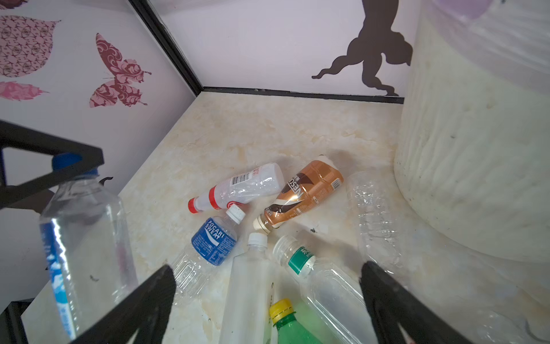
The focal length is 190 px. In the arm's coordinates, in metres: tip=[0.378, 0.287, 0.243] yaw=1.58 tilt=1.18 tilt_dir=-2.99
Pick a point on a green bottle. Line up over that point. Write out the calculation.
Green bottle: pixel (293, 333)
Going straight down, the gripper lands at: (320, 310)
Offset right in the image ~ -0.030 m
Offset up in the image ~ -0.022 m
Image right, in the arm's axes = (cos(yaw), sin(yaw)) = (cos(1.58), sin(1.58)) = (-0.009, 1.000)
Image up, in the arm's axes = (-sin(yaw), cos(yaw)) = (-1.000, -0.009)
Move = offset right * image right + offset up * image up = -0.030 * (-0.009, 1.000) + (-0.022) * (-1.000, -0.009) = (0.022, -0.030) m
Goal = tip + move = (0.378, 0.287) + (0.022, -0.030) = (0.400, 0.257) m
Length of the move = sqrt(0.022**2 + (-0.030)**2) = 0.037 m
Lined up already (within 0.02 m)? 0.037 >= 0.02, so no
